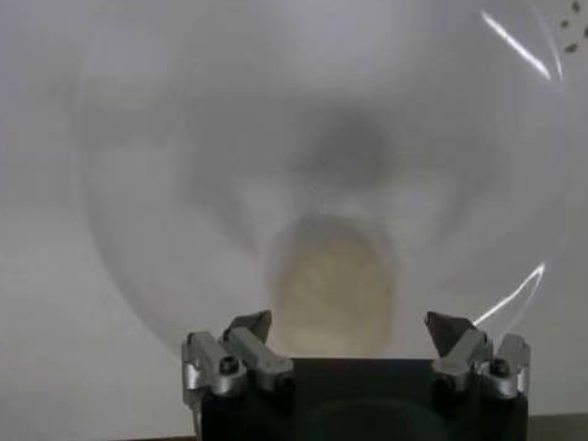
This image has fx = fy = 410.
Please report the distance between the lens and the baozi near (329,292). I need it in centimetres. Round it. Reply in plain English.
Answer: Its depth is about 29 centimeters.
Can you tell how much farther the camera is from pixel (244,258) than from pixel (335,425), in centimetres? Round it. Reply in plain English.
Answer: Approximately 15 centimeters.
Let me know the depth of pixel (178,406). I need it in centimetres. Round it. Reply in plain English.
Answer: 29 centimeters or so.
Depth check: which is nearer the camera, pixel (341,106) or pixel (355,400)? Reply in plain English.
Answer: It's pixel (355,400).
Quick one: depth of pixel (125,14), in centimetres? Round it. Reply in plain English.
Answer: I'd say 25 centimeters.
What's the depth of pixel (270,197) in this frame, in centimetres? Round it. Reply in plain English.
Answer: Approximately 28 centimeters.
